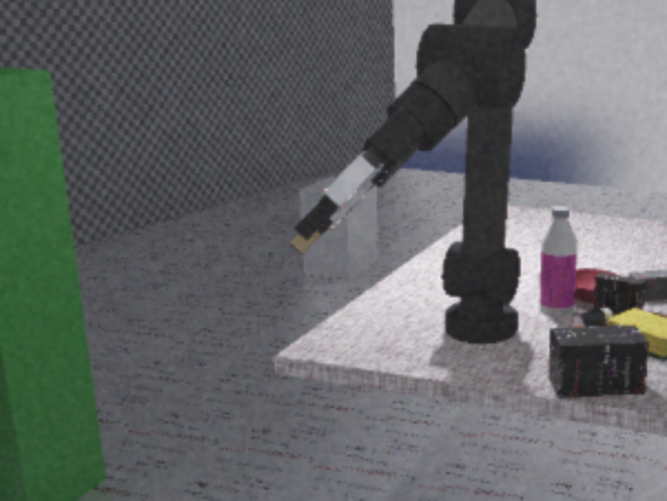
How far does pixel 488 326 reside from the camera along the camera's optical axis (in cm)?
140.5

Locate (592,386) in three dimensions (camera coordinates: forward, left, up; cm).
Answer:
(121.4, -35.6, -18.9)

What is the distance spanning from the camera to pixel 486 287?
139.4 centimetres

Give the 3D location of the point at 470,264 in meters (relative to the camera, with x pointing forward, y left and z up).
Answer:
(1.406, -0.214, -0.024)

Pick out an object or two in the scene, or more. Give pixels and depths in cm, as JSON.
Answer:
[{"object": "sponge", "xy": [657, 331], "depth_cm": 133.0}]

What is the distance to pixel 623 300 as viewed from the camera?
146.8 cm

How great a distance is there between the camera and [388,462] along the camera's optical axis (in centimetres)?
267.2

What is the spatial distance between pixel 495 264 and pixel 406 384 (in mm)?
230

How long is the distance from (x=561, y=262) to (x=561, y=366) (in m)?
0.316

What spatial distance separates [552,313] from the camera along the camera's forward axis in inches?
59.54

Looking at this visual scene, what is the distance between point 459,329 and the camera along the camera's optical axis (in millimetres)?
1423

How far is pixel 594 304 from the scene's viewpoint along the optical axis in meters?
1.503

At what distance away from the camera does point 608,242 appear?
6.265 ft
